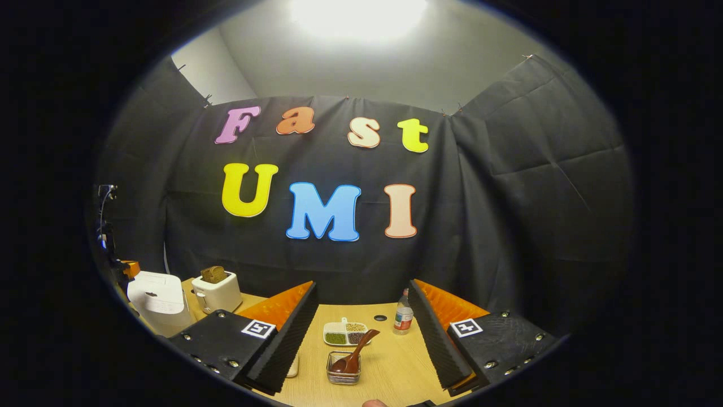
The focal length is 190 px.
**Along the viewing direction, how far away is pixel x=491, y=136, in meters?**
I'd estimate 0.697 m.

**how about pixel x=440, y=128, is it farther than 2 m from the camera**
No.

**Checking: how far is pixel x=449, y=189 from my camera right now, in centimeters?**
I'd estimate 91.4 cm.

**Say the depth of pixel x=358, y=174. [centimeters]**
Somewhere near 91.1 cm.

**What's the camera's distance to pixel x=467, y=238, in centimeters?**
The depth is 76.7 cm.

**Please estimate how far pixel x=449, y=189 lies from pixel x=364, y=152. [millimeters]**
Roughly 525 mm.

